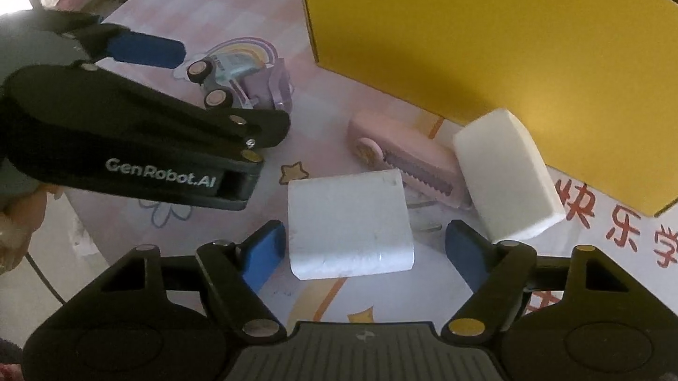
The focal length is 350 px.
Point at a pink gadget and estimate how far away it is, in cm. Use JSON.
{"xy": [381, 141], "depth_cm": 16.5}
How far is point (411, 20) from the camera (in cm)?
15.3
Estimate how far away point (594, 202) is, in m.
0.162
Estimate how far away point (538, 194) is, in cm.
12.2
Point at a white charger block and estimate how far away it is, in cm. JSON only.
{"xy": [350, 227], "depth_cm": 13.8}
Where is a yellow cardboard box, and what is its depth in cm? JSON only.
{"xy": [446, 10], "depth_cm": 13.8}
